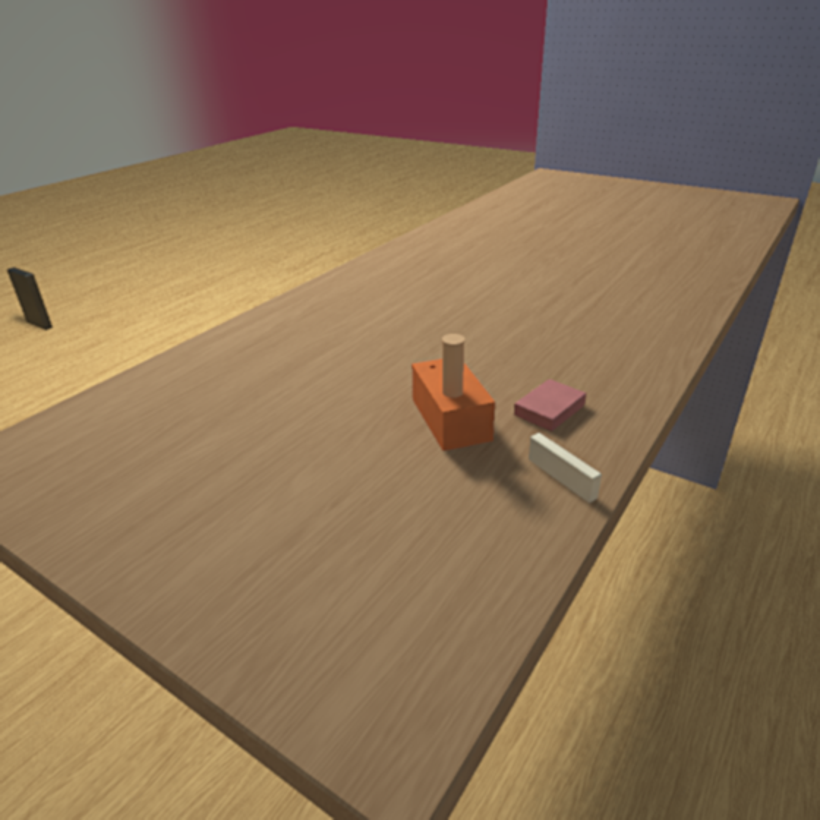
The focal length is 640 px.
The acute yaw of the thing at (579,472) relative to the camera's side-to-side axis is 56 deg.
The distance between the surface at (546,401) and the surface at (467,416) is 10 cm.
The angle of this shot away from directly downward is 57 deg.
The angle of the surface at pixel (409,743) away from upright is 90 deg.
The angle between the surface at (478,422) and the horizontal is 90 deg.
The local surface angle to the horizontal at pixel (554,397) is 0 deg.
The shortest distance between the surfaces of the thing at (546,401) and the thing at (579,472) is 4 cm.
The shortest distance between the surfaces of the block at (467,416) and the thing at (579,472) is 4 cm.
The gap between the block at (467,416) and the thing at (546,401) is 4 cm.
